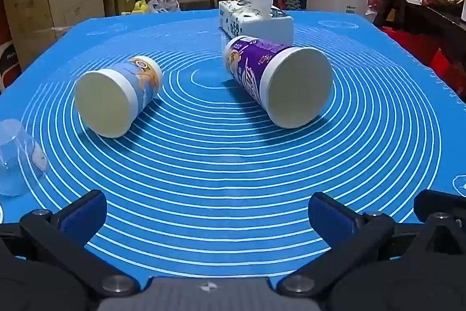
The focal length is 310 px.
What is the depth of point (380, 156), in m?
0.256
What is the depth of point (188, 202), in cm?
22.7
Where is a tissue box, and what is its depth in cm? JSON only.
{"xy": [240, 18], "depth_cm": 45.0}
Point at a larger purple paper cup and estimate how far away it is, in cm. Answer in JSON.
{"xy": [290, 80], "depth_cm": 27.1}
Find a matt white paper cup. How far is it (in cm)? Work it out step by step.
Pixel: (109, 97)
Edge pixels: (91, 70), (142, 110)
Apparent size = sqrt((142 - 91)**2 + (110 - 70)**2) = 65 px
Real size ~ 6.1 cm
Depth = focal length * real size / apparent size = 310 * 6.1 / 65 = 29.1 cm
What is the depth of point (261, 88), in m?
0.276
